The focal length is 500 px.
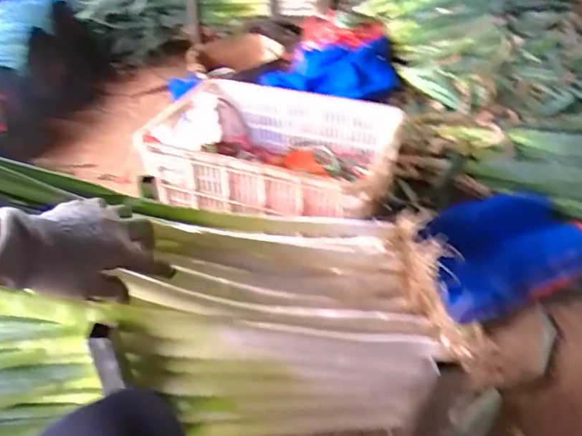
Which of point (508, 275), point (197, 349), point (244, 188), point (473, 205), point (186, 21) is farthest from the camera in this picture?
point (186, 21)

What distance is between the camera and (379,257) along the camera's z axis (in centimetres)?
70.0

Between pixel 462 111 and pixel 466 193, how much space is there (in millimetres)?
304

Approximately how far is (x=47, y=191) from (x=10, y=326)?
15.3 centimetres

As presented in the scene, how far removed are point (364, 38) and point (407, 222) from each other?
1133mm

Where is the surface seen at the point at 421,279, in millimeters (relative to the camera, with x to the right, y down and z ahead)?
(175, 83, 667)

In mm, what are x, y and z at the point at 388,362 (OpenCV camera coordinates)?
(114, 169, 580)

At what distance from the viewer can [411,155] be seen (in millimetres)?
1318

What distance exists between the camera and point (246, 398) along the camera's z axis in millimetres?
600

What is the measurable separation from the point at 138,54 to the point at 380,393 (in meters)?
2.35

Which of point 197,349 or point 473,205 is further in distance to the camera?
point 473,205

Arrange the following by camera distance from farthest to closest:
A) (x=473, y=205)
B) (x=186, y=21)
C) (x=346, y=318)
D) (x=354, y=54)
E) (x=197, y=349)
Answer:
(x=186, y=21)
(x=354, y=54)
(x=473, y=205)
(x=346, y=318)
(x=197, y=349)

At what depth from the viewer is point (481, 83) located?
1.43 m

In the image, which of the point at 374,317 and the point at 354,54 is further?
the point at 354,54

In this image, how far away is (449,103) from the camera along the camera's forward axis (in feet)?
4.86

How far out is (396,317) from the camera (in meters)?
0.62

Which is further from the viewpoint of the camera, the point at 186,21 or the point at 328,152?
the point at 186,21

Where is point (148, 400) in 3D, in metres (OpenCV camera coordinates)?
(-0.127, 0.162, 0.438)

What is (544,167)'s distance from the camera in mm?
1247

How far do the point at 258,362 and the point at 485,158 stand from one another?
0.96 metres

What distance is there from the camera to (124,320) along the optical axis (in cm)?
50.6

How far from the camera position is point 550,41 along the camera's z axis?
1.54 metres

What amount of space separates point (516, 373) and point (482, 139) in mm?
602
